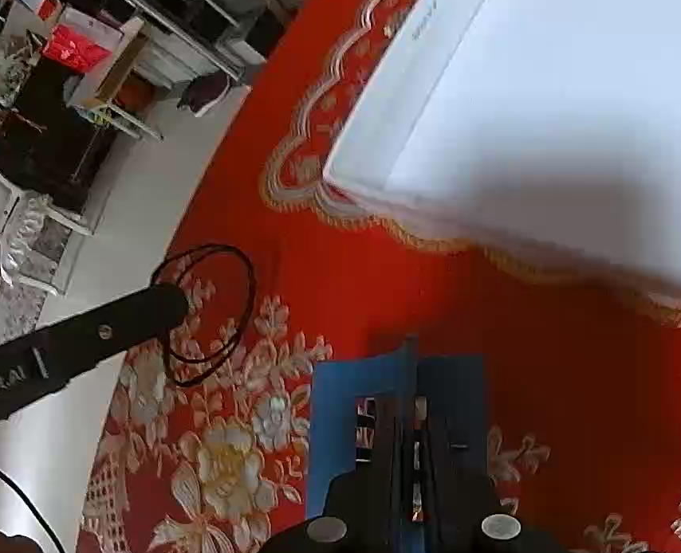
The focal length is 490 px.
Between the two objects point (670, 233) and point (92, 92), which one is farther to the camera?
point (92, 92)

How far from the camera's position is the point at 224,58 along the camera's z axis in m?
2.111

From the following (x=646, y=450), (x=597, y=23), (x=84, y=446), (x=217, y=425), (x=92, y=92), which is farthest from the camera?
(x=92, y=92)

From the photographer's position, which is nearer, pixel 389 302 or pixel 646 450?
pixel 646 450

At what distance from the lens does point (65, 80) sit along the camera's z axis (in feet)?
8.930

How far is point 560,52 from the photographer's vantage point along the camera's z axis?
19.4 cm

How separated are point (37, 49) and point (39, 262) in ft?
4.805

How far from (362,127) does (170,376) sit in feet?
0.607

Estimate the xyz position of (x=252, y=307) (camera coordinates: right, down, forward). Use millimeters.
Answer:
(-47, 16, 258)

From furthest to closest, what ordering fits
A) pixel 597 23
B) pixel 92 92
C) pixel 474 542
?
1. pixel 92 92
2. pixel 597 23
3. pixel 474 542

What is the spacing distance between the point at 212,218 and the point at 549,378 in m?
0.239

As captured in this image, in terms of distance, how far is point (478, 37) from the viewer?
0.748 feet

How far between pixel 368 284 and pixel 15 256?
9.840 ft

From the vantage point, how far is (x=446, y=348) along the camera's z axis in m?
0.179

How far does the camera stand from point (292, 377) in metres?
0.223

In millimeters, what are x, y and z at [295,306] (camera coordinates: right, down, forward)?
(-22, 14, 239)

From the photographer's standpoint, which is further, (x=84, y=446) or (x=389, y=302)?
(x=84, y=446)

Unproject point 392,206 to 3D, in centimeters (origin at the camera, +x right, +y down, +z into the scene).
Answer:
(2.0, -2.7, 18.9)

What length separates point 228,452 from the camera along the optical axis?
232 mm

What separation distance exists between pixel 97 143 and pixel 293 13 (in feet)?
8.468

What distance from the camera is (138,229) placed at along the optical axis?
2259 mm

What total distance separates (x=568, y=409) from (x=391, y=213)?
4.24 inches

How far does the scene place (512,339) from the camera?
165mm
